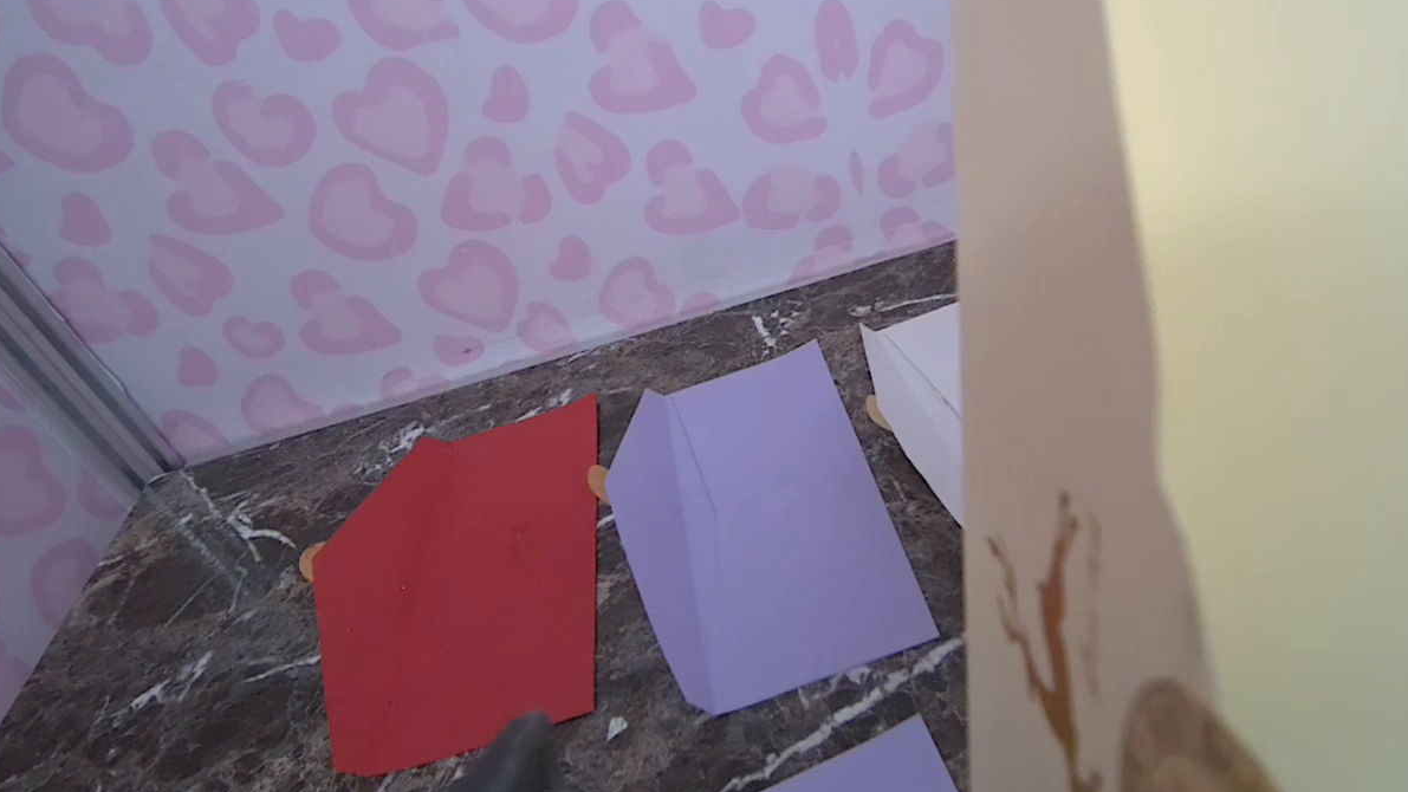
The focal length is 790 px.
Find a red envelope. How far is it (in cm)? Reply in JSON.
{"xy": [456, 572], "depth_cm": 46.3}
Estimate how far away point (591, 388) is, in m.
0.571
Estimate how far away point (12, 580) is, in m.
0.526
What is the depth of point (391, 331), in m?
0.621
